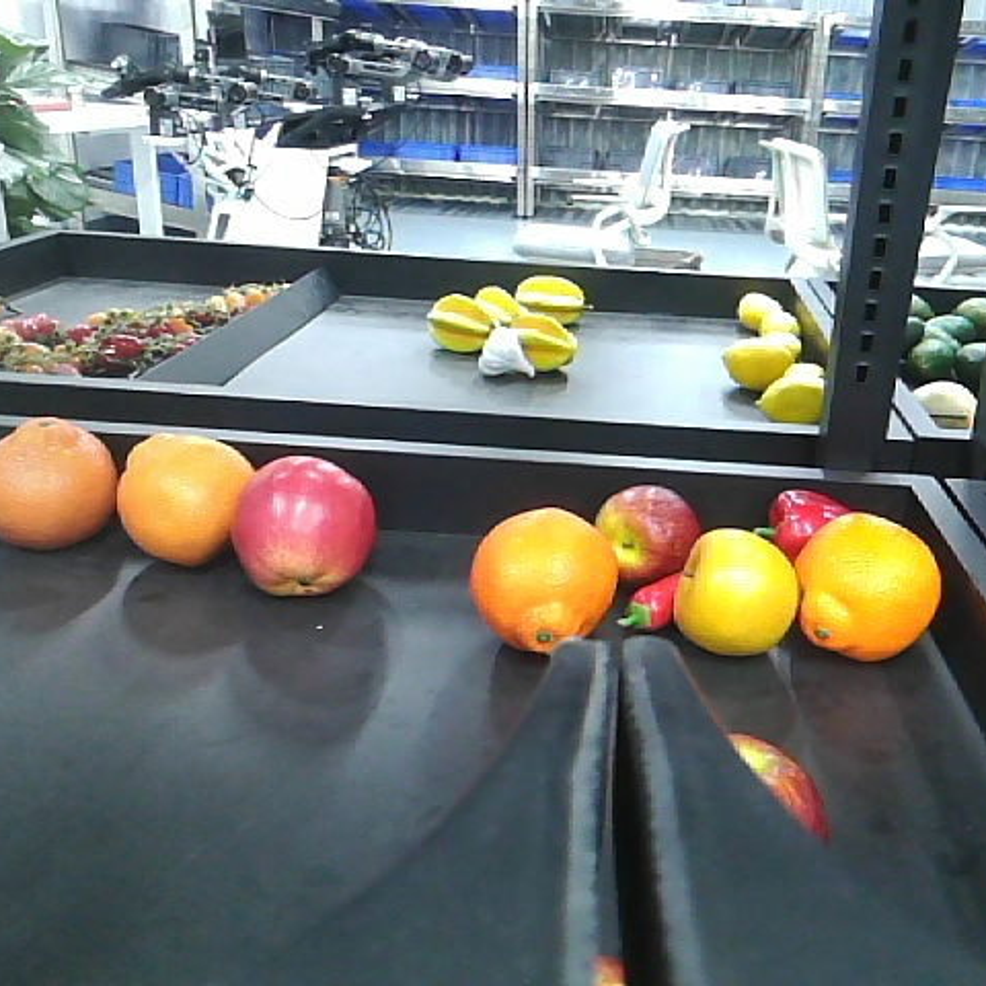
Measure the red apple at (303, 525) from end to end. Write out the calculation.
True size ~ 9.3 cm
Endpoints: (233, 525), (374, 525)
Size in the image = 374 - 233 = 141 px
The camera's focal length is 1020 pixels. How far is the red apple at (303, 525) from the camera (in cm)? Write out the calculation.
Depth = focal length * true size / size in the image = 1020 * 9.3 / 141 = 67.3 cm
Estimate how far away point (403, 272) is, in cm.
157.7
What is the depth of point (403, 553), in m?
0.80
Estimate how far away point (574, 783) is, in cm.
8.5
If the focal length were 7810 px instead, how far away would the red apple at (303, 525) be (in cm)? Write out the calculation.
Depth = focal length * true size / size in the image = 7810 * 9.3 / 141 = 515.1 cm
